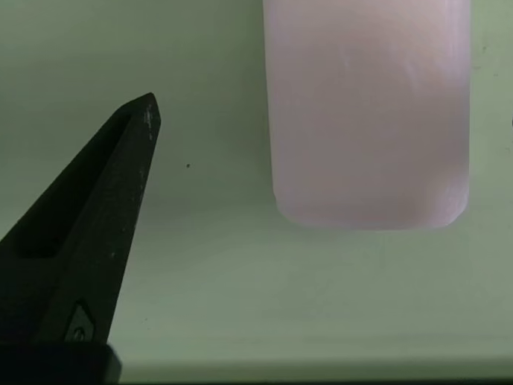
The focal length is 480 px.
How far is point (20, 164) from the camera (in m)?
0.179
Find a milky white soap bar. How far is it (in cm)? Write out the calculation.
Position in the image: (367, 77)
Endpoints: (267, 84), (470, 82)
Size in the image = √((470 - 267)² + (84 - 82)²) = 203 px
Actual size ≈ 5.9 cm
Distance = focal length × actual size / size in the image = 480 × 5.9 / 203 = 14.0 cm
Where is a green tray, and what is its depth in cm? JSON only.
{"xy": [11, 3], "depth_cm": 17.0}
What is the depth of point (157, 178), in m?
0.176
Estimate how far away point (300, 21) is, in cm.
13.7
